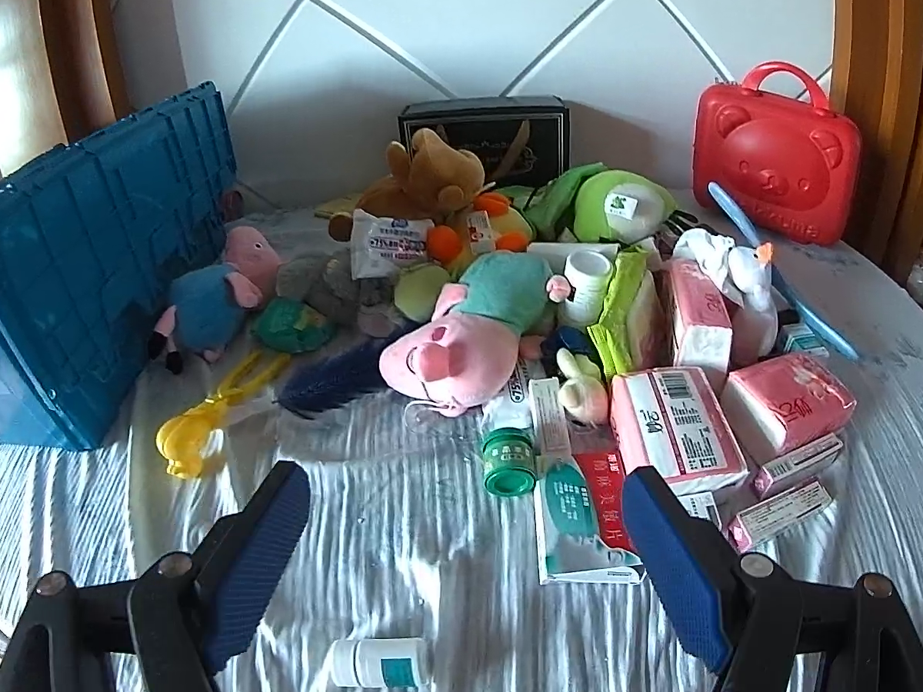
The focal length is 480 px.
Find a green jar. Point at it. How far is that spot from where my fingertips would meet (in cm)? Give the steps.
Where the fingertips would meet: at (465, 474), depth ≈ 12.9 cm
Green jar: at (509, 461), depth ≈ 34.7 cm
Ahead = object depth − fingertip depth = 34.7 − 12.9 = 21.8 cm
Right of the fingertips ≈ 3.5 cm
Down from the fingertips ≈ 5.2 cm
Straight-line distance = √(ahead² + right² + down²) = √(21.8² + 3.5² + 5.2²) = 22.7 cm
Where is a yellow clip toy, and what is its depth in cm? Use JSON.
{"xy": [194, 434], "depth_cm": 37.9}
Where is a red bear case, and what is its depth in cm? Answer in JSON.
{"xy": [774, 169], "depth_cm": 59.3}
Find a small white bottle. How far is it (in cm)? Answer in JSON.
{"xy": [378, 663], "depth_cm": 23.5}
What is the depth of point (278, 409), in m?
0.45
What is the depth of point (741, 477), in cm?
30.4
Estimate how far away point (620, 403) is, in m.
0.38
